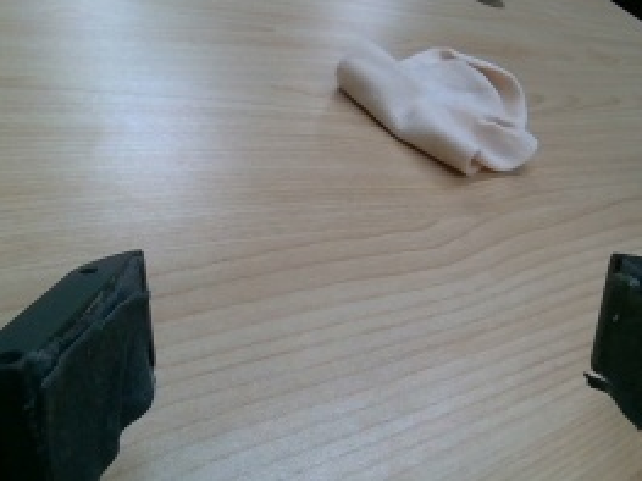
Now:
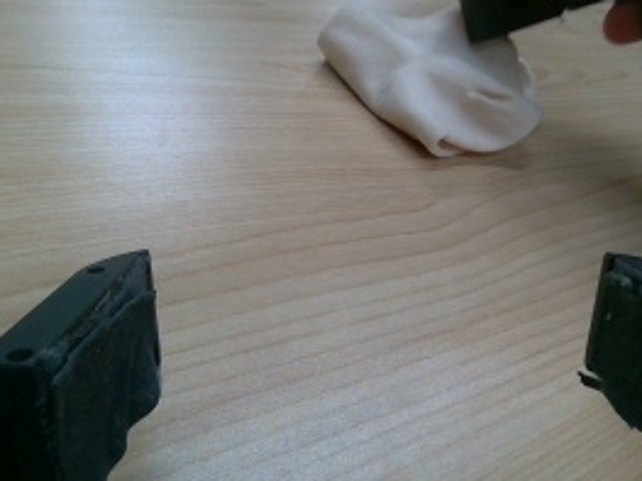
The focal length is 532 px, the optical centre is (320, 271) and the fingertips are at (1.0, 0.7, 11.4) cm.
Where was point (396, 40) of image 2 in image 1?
[409, 68]
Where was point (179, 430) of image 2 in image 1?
[202, 430]
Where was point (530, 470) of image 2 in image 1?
[527, 473]
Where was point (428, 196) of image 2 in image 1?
[430, 215]
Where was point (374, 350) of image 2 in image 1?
[380, 359]
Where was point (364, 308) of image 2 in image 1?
[370, 321]
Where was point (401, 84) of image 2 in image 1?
[424, 111]
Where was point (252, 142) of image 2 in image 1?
[267, 162]
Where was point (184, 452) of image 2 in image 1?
[208, 450]
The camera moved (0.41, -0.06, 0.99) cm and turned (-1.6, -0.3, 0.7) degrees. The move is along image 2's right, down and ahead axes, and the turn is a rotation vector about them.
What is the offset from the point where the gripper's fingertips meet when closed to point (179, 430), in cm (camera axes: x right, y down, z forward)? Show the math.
Same point in image 1: (202, 430)
Lens distortion: small
With the camera's turn undone = (202, 430) rotated by (1.6, 0.3, -0.7) degrees = (208, 415)
Shift in x = 208 - 179 = 29 px
Pixels from centre = 208 - 320 = -112 px
Depth = (focal length * move right - pixels from centre * move ahead) / shift = (532 * 0.41 - (-112) * 0.99) / 29 = (218.12 - (-110.88)) / 29 = 329 / 29 = 11.3 cm
Right of the camera = (x - centre x) * depth / focal length = (179 - 320) * 11.3 / 532 = -3.0 cm
Down from the camera = (y - centre y) * depth / focal length = (430 - 271) * 11.3 / 532 = 3.4 cm
Offset = (right, down, depth) - fingertips = (-3.0, 3.4, 11.3) - (1.0, 0.7, 11.4) = (-4.0, 2.7, -0.1) cm
Between the fingers? no
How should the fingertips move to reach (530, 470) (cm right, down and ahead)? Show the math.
Same point in image 1: (527, 473)
Lens distortion: small
With the camera's turn undone = (527, 473) rotated by (1.6, 0.3, -0.7) degrees = (530, 454)
Shift in y = 454 - 470 = -16 px
Pixels from centre = 454 - 271 = 183 px
Depth = (focal length * move down - pixels from centre * move ahead) / shift = (532 * (-0.06) - 183 * 0.99) / (-16) = (-31.92 - 181.17) / (-16) = -213.09 / (-16) = 13.3 cm
Right of the camera = (x - centre x) * depth / focal length = (530 - 320) * 13.3 / 532 = 5.2 cm
Down from the camera = (y - centre y) * depth / focal length = (470 - 271) * 13.3 / 532 = 5.0 cm
Offset = (right, down, depth) - fingertips = (5.2, 5.0, 13.3) - (1.0, 0.7, 11.4) = (4.2, 4.3, 1.9) cm
Between the fingers? no
